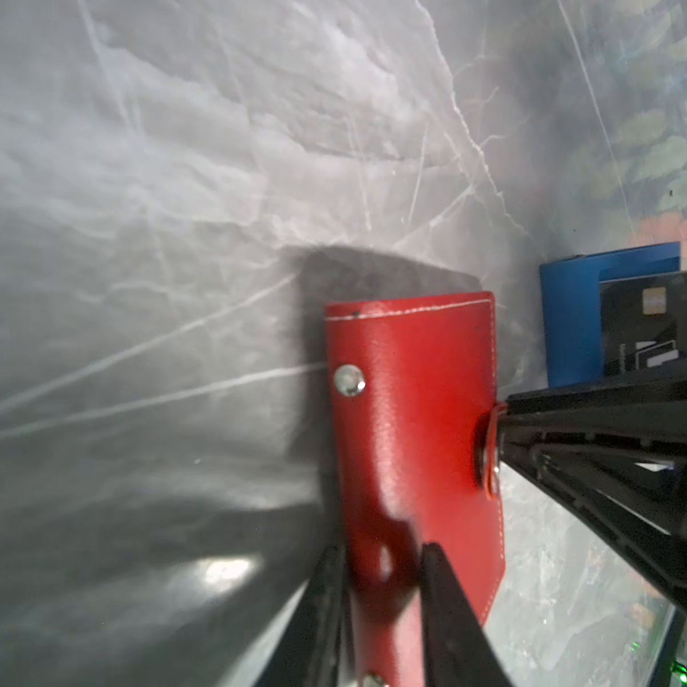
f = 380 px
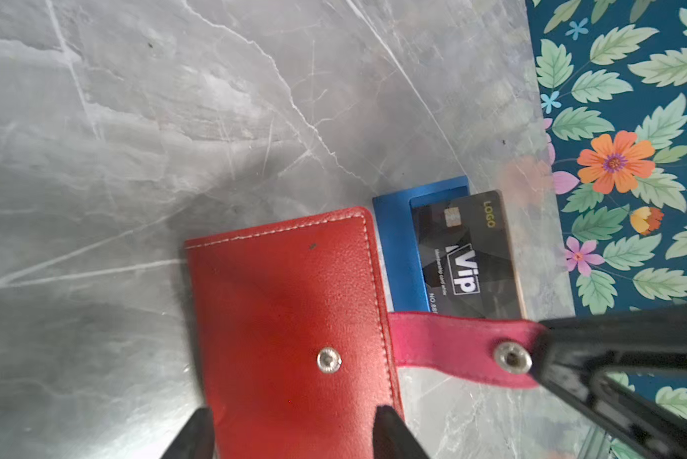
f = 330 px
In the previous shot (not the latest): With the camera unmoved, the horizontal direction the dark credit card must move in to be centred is left.
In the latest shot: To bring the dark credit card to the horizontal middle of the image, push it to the left.
